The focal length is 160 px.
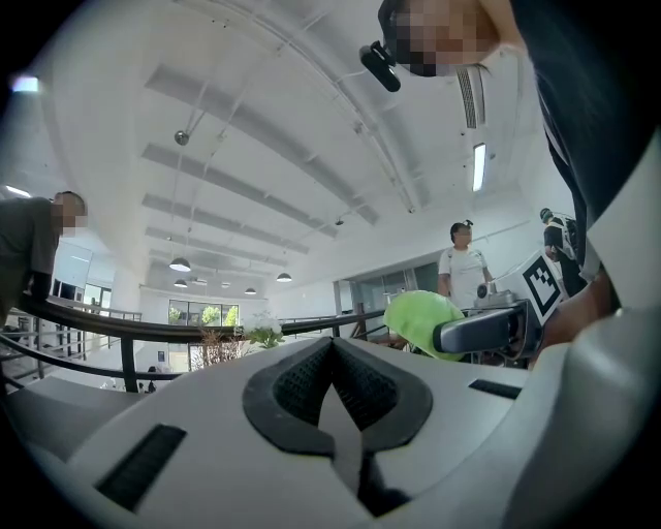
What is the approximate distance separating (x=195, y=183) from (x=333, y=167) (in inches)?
117.87

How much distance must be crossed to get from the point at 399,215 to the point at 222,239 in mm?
5726

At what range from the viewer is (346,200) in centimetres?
349.8

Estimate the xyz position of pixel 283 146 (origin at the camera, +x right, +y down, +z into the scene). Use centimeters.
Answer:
(-78.9, -193.0, 216.8)

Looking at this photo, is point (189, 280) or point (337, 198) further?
point (189, 280)

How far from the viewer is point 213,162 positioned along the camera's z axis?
2285mm

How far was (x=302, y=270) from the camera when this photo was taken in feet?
20.68

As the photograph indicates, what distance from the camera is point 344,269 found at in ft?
17.16

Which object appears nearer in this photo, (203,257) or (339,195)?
(339,195)

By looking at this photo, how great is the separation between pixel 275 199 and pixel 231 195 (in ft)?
3.48

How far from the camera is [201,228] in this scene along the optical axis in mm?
3878

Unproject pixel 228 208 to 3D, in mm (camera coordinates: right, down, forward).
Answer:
(-2688, -1431, 3542)

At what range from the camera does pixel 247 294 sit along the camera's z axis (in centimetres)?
622.9

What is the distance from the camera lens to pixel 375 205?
3924 mm

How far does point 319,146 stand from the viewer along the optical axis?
228.0 cm

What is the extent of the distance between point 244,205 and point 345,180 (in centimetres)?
257.5

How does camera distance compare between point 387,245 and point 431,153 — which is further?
point 387,245
